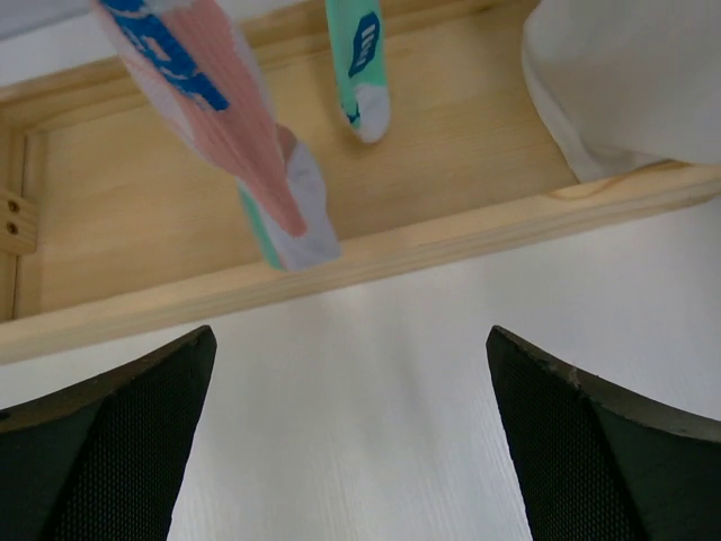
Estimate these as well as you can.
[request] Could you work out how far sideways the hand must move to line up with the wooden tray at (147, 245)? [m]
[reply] left 0.177 metres
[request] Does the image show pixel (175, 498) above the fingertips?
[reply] no
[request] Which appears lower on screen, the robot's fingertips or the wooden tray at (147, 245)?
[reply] the robot's fingertips
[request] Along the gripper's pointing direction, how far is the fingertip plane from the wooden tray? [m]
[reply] roughly 0.179 metres
